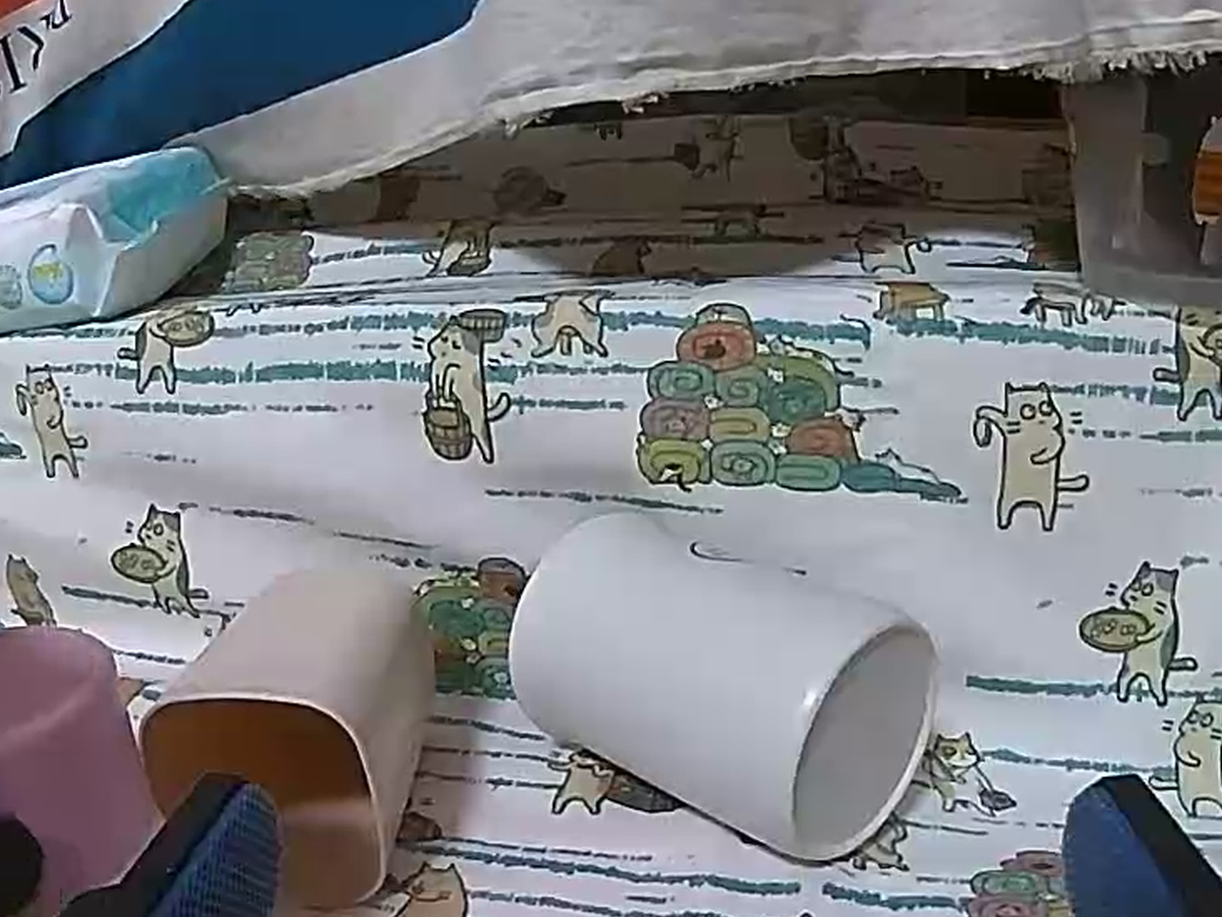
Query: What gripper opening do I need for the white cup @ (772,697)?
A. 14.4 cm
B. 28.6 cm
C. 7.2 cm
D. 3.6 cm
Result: C
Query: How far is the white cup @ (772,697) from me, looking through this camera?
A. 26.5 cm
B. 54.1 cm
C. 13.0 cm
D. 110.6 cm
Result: A
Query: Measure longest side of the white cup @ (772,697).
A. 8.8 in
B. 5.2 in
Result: B
